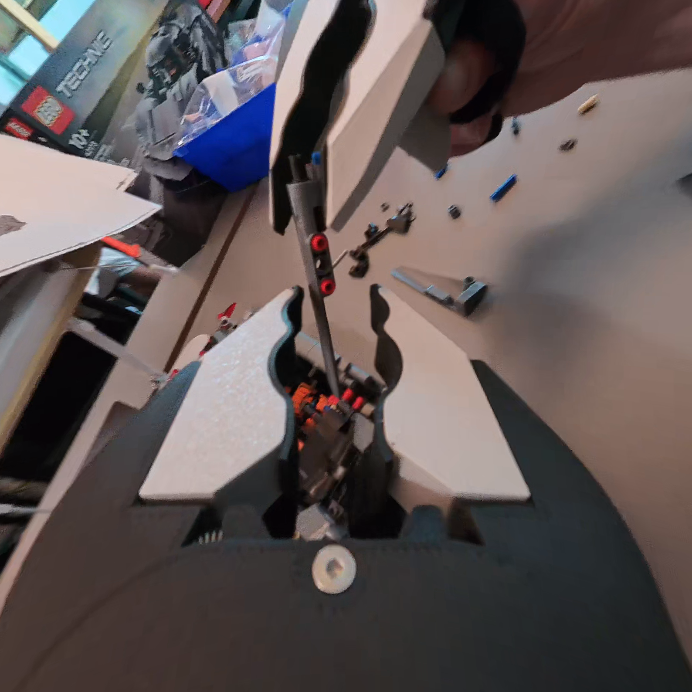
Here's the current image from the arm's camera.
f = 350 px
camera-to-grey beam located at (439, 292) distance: 261 millimetres.
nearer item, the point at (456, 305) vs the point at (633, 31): The point at (633, 31).
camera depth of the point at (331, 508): 203 millimetres.
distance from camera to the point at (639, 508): 168 millimetres.
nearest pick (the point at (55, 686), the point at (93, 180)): The point at (55, 686).
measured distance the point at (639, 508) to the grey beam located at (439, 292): 160 millimetres.
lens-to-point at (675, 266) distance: 193 millimetres.
